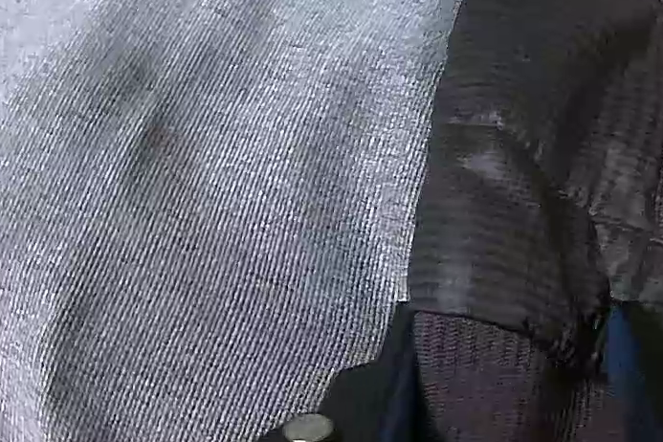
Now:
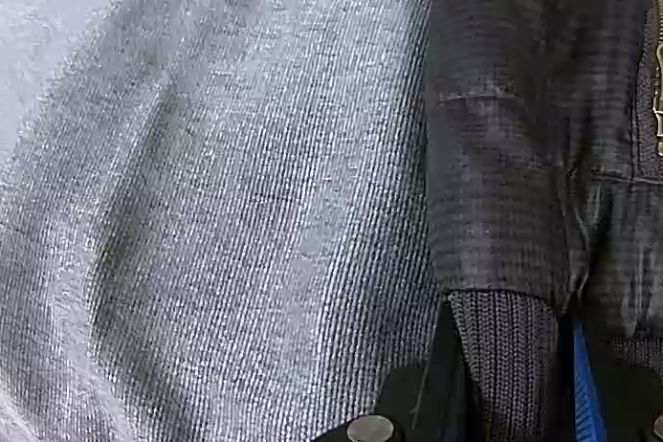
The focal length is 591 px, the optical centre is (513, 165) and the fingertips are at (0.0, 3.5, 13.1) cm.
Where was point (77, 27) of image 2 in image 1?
[55, 10]
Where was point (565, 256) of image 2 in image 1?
[567, 298]
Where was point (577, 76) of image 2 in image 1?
[611, 125]
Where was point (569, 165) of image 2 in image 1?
[595, 211]
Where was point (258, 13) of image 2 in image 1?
[268, 44]
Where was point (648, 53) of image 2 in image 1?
out of view
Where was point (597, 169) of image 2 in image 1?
[623, 221]
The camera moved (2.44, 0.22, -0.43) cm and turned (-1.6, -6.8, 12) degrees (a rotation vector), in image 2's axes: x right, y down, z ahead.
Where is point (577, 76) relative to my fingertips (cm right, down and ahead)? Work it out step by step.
In image 1: (611, 125)
Lens distortion: small
Corrected for the turn = (611, 125) rotated by (1.6, 6.8, -12) degrees = (672, 80)
Shift in x = 672 − 577 = 95 px
Pixels from centre = 672 − 513 = 159 px
Depth = (focal length × move right − pixels from centre × move ahead) / shift = (591 × 2.44 − 159 × (-0.43)) / 95 = (1442.04 − (-68.37)) / 95 = 1510.41 / 95 = 15.9 cm
Right of the camera = (x − centre x) × depth / focal length = (577 − 513) × 15.9 / 591 = 1.7 cm
Down from the camera = (y − centre y) × depth / focal length = (76 − 165) × 15.9 / 591 = -2.4 cm
From the fingertips = (right, down, depth) − fingertips = (1.7, -2.4, 15.9) − (0.0, 3.5, 13.1) = (1.7, -5.9, 2.8) cm
If I closed now, would that point be between the fingertips? no
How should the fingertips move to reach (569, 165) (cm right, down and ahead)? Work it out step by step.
In image 1: (595, 211)
Lens distortion: small
Corrected for the turn = (595, 211) rotated by (1.6, 6.8, -12) degrees = (674, 170)
Shift in x = 674 − 569 = 105 px
Pixels from centre = 674 − 513 = 161 px
Depth = (focal length × move right − pixels from centre × move ahead) / shift = (591 × 2.44 − 161 × (-0.43)) / 105 = (1442.04 − (-69.23)) / 105 = 1511.27 / 105 = 14.4 cm
Right of the camera = (x − centre x) × depth / focal length = (569 − 513) × 14.4 / 591 = 1.4 cm
Down from the camera = (y − centre y) × depth / focal length = (165 − 165) × 14.4 / 591 = 0.0 cm
From the fingertips = (right, down, depth) − fingertips = (1.4, 0.0, 14.4) − (0.0, 3.5, 13.1) = (1.4, -3.5, 1.3) cm
If I closed now, would that point be between the fingertips? no
